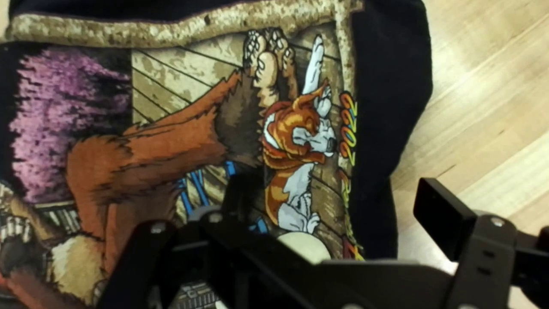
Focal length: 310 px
Between pixel (235, 25) and pixel (459, 265), which is nearer the lens?
Answer: pixel (459, 265)
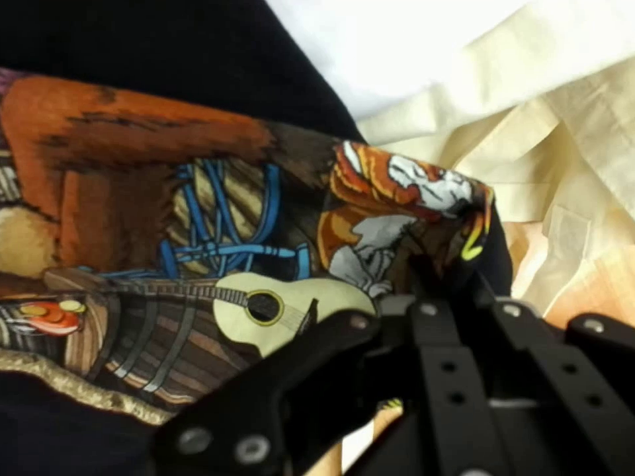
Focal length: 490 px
Between pixel (580, 102) and pixel (315, 361), which is nearer the lens?
Answer: pixel (315, 361)
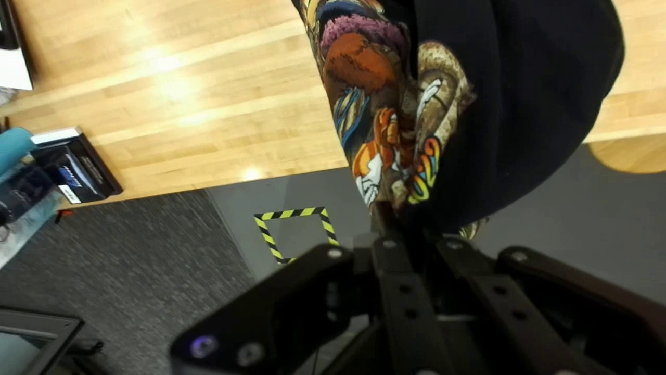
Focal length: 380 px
Between pixel (173, 203) and pixel (408, 297), which is nearer the lens?
Answer: pixel (408, 297)
